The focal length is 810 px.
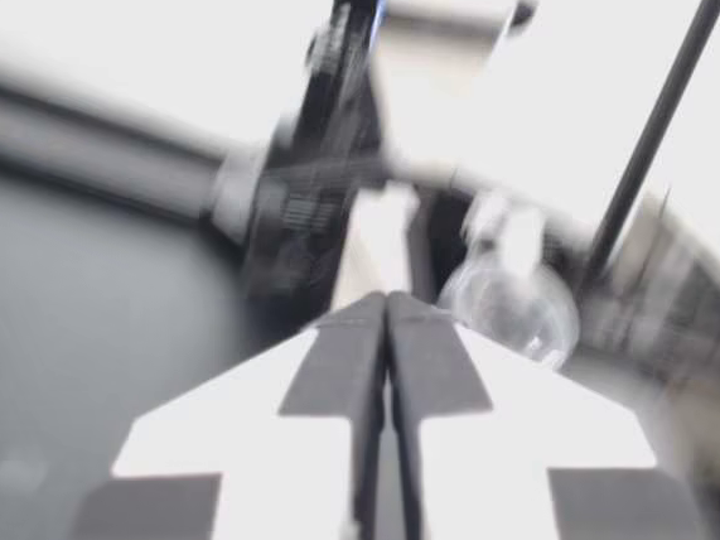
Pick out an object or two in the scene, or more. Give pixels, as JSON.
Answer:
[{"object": "distant cup", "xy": [510, 307]}]

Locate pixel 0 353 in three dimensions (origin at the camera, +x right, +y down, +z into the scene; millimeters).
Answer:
(-211, 50, 483)

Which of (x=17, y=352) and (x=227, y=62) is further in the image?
(x=227, y=62)

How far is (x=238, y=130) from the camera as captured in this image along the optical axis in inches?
36.22

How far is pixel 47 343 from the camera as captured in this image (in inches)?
19.92

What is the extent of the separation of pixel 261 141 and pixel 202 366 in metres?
0.447

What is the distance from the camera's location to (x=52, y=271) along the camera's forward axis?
58.4 cm

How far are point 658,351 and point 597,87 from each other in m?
0.289

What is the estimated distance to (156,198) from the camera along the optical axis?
29.42 inches

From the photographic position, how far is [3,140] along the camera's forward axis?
764 millimetres

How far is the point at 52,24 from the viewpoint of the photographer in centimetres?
88.0

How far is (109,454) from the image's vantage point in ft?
1.421

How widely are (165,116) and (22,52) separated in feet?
0.539

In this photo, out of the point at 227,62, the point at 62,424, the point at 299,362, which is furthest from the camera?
the point at 227,62

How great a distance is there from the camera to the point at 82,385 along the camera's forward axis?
480mm

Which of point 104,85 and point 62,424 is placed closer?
point 62,424

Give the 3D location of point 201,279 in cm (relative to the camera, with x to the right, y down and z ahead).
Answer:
(-12.5, 0.7, 64.0)

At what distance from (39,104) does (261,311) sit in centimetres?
42.9
